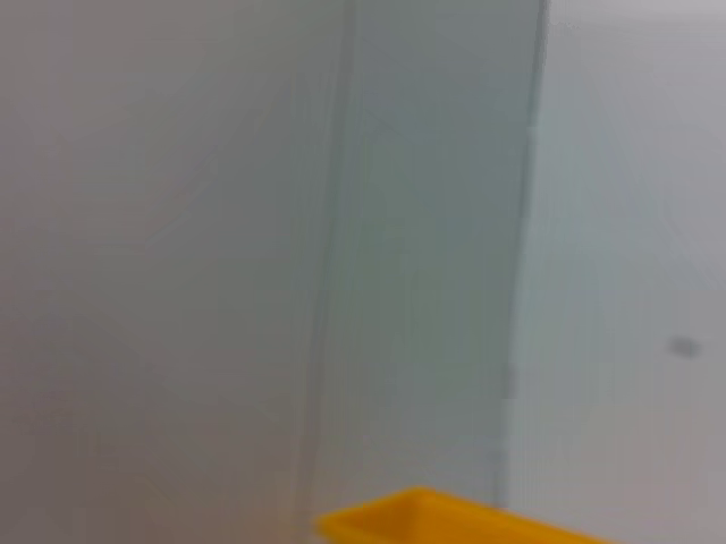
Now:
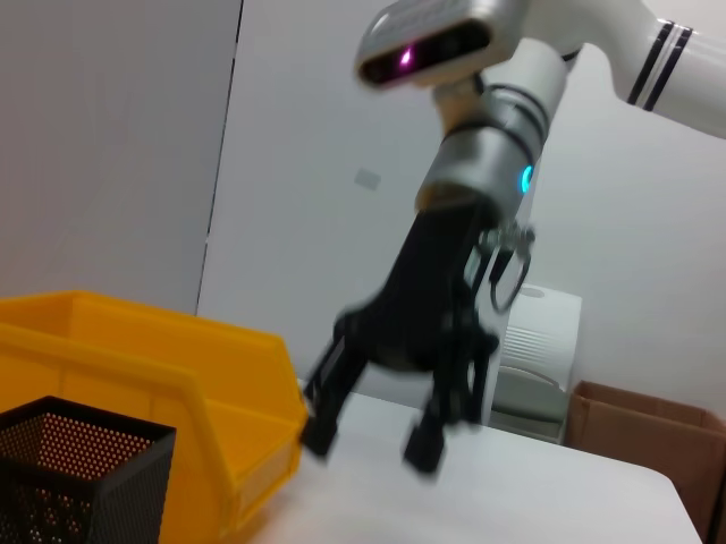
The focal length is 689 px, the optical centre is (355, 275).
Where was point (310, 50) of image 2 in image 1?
[604, 217]
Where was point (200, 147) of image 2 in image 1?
[495, 321]
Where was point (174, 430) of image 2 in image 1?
out of view
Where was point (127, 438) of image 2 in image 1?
out of view
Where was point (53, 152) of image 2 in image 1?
[381, 346]
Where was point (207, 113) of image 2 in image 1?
[501, 288]
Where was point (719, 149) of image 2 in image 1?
out of view
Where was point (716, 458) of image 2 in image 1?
out of view
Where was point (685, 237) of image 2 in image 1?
out of view
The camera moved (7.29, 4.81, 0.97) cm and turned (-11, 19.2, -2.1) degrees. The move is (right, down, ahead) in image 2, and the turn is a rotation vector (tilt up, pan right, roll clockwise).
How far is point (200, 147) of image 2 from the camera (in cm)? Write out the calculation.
Match in image 1: (495, 321)
Lens distortion: small
Corrected for the turn = (495, 321) rotated by (11, -19.2, 2.1) degrees = (262, 188)
Shift in x = 262 - 200 = 62 px
Pixels from centre = 262 - 355 = -93 px
Depth = (focal length · move right - pixels from centre · move ahead) / shift = (689 · 7.29 - (-93) · 0.97) / 62 = (5022.81 - (-90.21)) / 62 = 5113.02 / 62 = 82.5 cm
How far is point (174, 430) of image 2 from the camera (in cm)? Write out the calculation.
Match in image 1: out of view, so can't triangulate
Depth ≈ 33.7 cm
